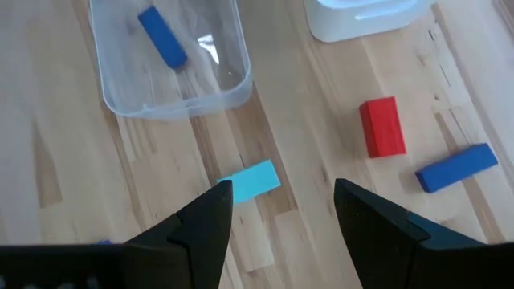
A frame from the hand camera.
Along the direction of approach, how far does the teal block near <255, 180> lie ahead of the tips? Spell it out.

Fifteen centimetres.

How much more forward travel do the fingers need to be level with the red block near <379, 111>? Spell it out.

Seventeen centimetres.

In this wrist-cam shot, is the teal block near <255, 180> on the left or the right side of the fingers?

Left.

